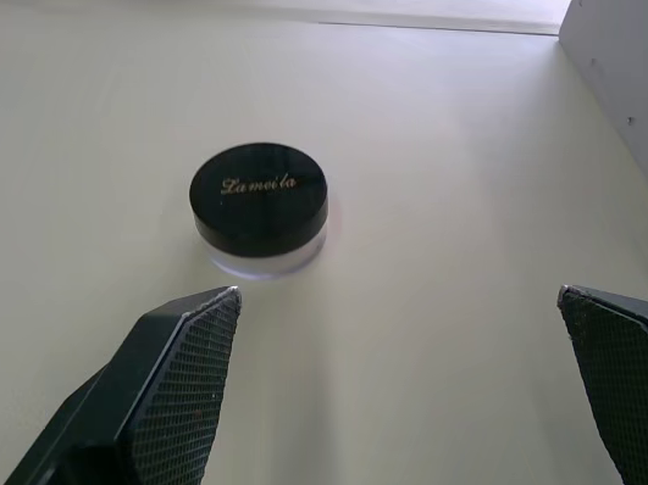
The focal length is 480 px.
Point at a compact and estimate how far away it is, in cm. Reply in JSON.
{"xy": [258, 198], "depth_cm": 18.2}
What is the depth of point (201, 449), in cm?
7.7
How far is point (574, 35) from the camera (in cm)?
30.3
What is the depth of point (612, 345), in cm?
8.1
